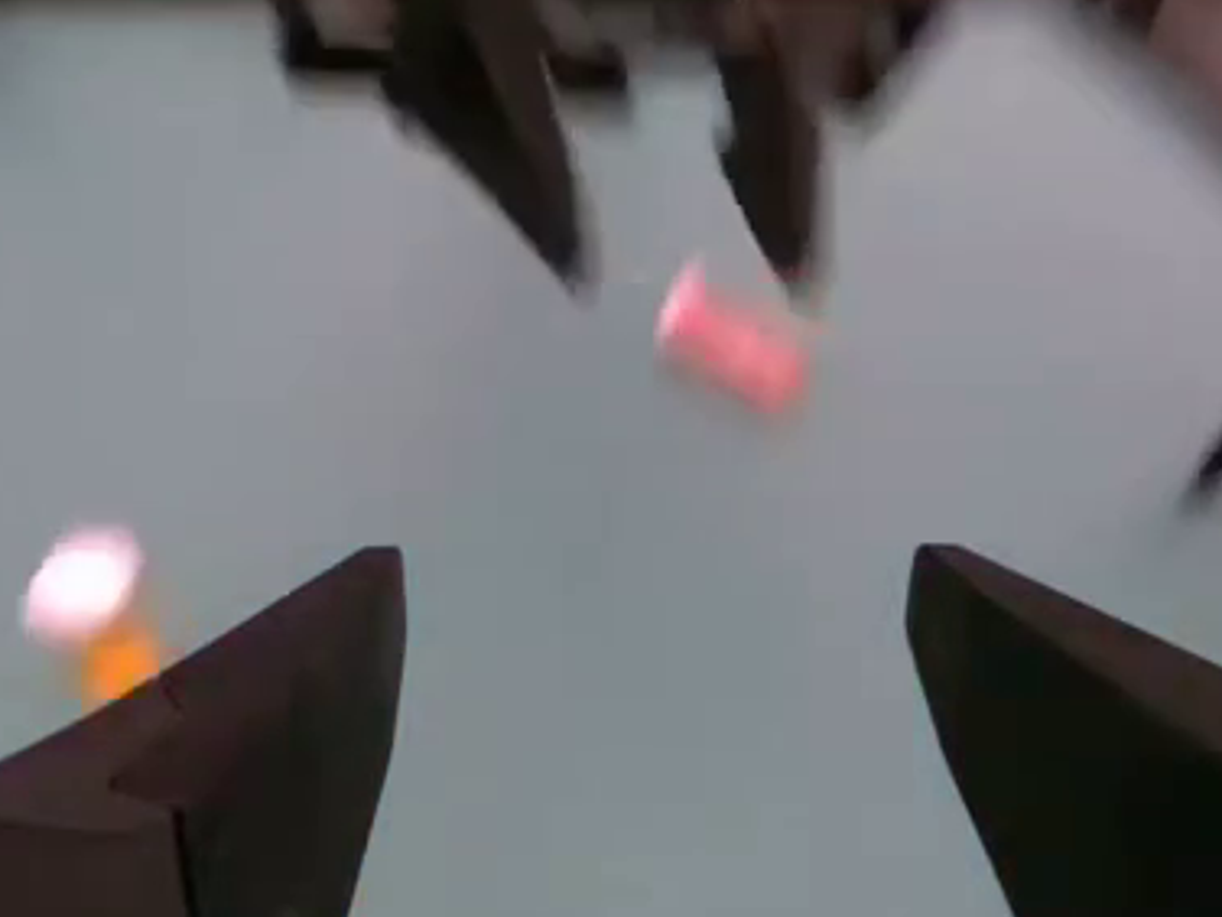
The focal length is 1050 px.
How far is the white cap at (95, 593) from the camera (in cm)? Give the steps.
True span ≈ 2.7 cm
Edges: (44, 559), (123, 612)
Span in the image = √((123 − 44)² + (612 − 559)²) = 95 px
Depth = focal length × true span ÷ span in the image = 1050 × 2.7 ÷ 95 = 29.8 cm
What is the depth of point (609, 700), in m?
0.337
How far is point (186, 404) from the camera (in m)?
0.411
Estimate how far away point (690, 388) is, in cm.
44.5
